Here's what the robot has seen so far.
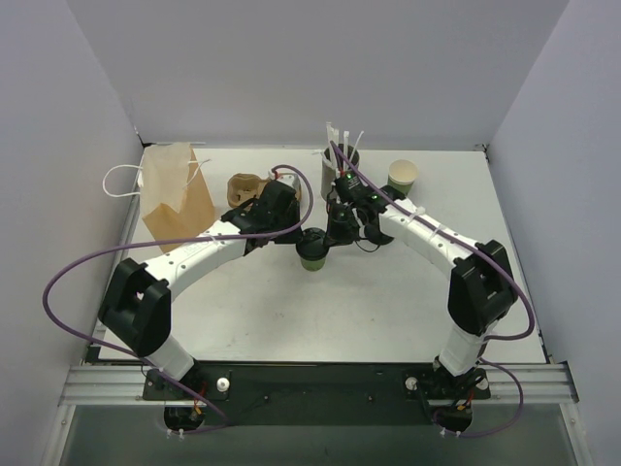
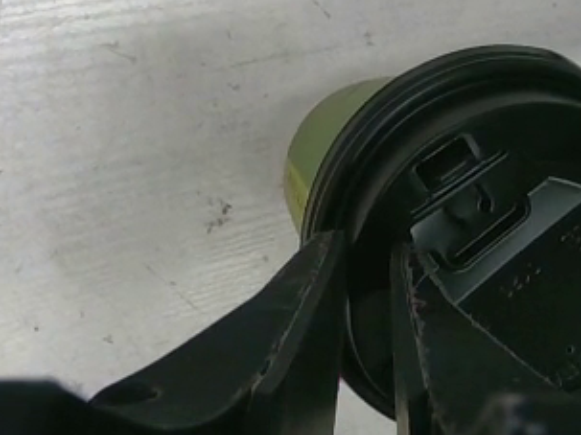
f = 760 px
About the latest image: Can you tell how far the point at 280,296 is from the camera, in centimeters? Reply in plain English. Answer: The z-distance from the camera to the point at 280,296 is 11.1 centimeters.
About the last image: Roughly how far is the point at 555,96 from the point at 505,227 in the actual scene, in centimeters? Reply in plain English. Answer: The distance of the point at 555,96 from the point at 505,227 is about 3.0 centimeters.
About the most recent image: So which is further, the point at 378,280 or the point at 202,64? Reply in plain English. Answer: Looking at the point at 378,280 and the point at 202,64, the one further back is the point at 202,64.
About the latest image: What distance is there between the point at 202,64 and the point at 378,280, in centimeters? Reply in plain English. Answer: The 3D distance between the point at 202,64 and the point at 378,280 comes to 12.4 centimeters.
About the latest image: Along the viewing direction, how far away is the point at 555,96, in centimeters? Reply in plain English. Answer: The camera sees the point at 555,96 at a depth of 15.2 centimeters.
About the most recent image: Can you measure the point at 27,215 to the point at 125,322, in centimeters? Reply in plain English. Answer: The actual distance between the point at 27,215 and the point at 125,322 is close to 4.9 centimeters.
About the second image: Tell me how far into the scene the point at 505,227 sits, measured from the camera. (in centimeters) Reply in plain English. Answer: The point at 505,227 has a depth from the camera of 16.0 centimeters.
